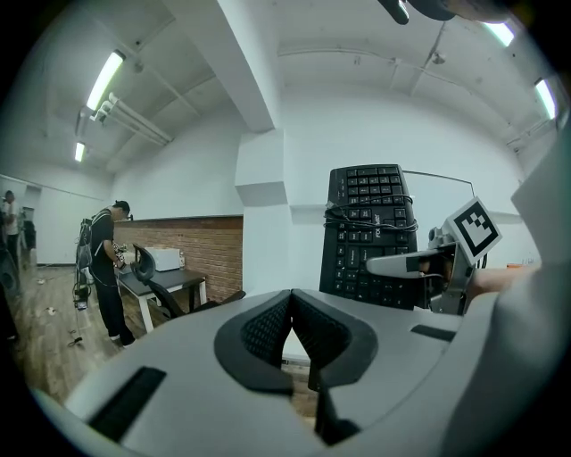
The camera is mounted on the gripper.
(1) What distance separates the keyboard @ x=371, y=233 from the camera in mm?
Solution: The keyboard @ x=371, y=233 appears at a camera distance of 192 millimeters.
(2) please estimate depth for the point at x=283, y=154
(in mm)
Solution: The point at x=283, y=154 is at a depth of 974 millimeters.
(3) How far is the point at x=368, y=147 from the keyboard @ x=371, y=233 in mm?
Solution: The distance from the point at x=368, y=147 to the keyboard @ x=371, y=233 is 1242 millimeters.
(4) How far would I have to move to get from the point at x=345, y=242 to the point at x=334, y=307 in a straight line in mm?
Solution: From the point at x=345, y=242 to the point at x=334, y=307 it is 154 millimeters.
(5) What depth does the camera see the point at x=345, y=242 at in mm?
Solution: The point at x=345, y=242 lies at roughly 211 millimeters from the camera.
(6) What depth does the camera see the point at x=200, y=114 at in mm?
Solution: The point at x=200, y=114 appears at a camera distance of 1550 millimeters.
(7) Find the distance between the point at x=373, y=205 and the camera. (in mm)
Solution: The estimated depth of the point at x=373, y=205 from the camera is 201 millimeters.
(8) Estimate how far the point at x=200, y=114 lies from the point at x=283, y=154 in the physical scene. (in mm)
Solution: Measured point to point, the point at x=283, y=154 and the point at x=200, y=114 are 1923 millimeters apart.
